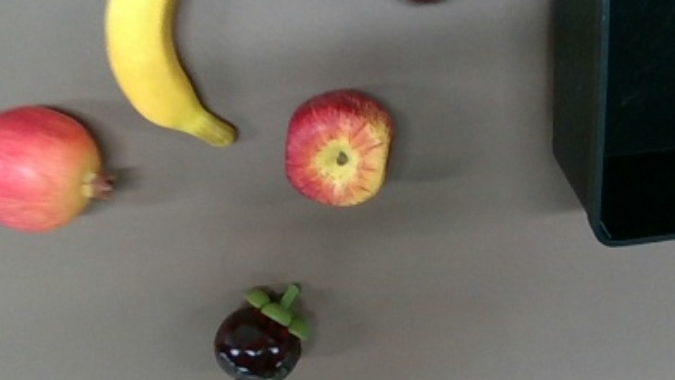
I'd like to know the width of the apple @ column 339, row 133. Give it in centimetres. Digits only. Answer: 6.0
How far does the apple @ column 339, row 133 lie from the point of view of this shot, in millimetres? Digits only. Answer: 389
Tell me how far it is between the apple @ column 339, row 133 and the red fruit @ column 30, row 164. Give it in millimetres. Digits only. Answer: 184
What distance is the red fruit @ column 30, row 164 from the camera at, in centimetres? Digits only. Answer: 39.2
